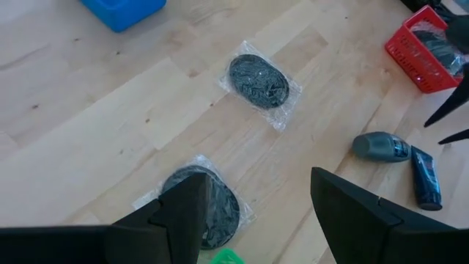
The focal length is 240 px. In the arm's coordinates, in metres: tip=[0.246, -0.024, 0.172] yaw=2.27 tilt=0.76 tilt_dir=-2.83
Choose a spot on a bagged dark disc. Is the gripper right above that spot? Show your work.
Bagged dark disc: at (223, 212)
Where the gripper would land: (191, 201)
Gap right in the image ≈ 0.035 m
Gap up in the image ≈ -0.011 m
Image right, in the arm's axes = (cos(yaw), sin(yaw)) = (cos(2.27), sin(2.27)) = (-0.644, 0.765)
Image up, in the arm's axes = (-sin(yaw), cos(yaw)) = (-0.765, -0.644)
Move = gap right × image right + gap up × image up = 0.035 × (-0.644, 0.765) + (-0.011) × (-0.765, -0.644) = (-0.014, 0.034) m
New position = tip + move = (0.246, -0.024) + (-0.014, 0.034) = (0.232, 0.010) m
Distance to move = √((-0.014)² + 0.034²) = 0.037 m
Lined up (within 0.02 m)? 0.037 ≥ 0.02, so no
